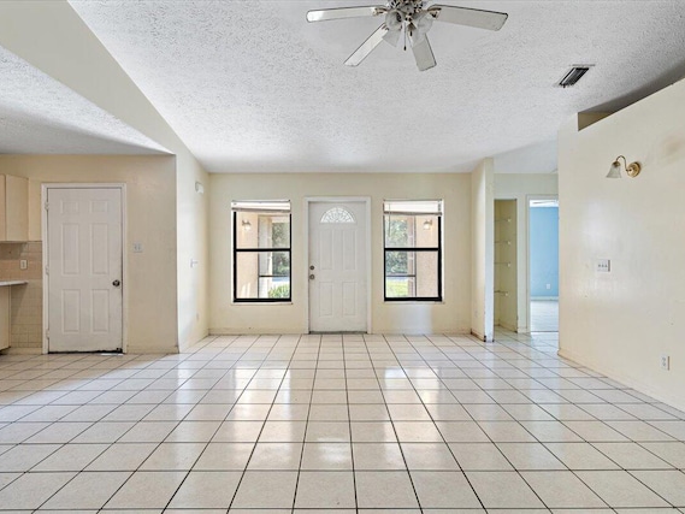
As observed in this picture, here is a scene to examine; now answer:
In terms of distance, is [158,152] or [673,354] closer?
[673,354]

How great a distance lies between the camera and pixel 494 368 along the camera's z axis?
13.6 feet

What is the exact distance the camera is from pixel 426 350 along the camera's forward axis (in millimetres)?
4946

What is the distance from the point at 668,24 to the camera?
294cm

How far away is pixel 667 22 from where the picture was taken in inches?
115

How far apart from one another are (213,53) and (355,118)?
162 centimetres

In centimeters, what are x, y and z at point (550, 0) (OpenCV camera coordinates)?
(142, -175, 271)

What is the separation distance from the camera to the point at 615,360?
3697mm

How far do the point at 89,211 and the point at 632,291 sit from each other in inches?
231

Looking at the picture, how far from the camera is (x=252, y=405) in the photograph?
314cm

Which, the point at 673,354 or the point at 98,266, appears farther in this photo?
the point at 98,266

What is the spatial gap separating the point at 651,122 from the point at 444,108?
1761 mm

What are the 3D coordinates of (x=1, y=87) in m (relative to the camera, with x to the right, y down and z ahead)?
(-2.49, -1.24, 2.84)

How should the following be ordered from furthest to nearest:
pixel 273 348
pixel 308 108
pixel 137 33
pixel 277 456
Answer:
pixel 273 348
pixel 308 108
pixel 137 33
pixel 277 456

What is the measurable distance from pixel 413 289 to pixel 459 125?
8.68 feet

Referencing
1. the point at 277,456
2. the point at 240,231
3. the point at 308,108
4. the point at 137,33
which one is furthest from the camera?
the point at 240,231

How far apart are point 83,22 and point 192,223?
8.96 ft

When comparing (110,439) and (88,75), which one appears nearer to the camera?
(110,439)

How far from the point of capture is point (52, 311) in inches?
188

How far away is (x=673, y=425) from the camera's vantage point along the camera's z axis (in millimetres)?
2741

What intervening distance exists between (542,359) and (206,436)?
3.72m

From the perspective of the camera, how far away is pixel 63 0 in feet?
8.91

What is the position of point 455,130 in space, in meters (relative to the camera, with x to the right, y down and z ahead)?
(1.30, -1.46, 4.56)
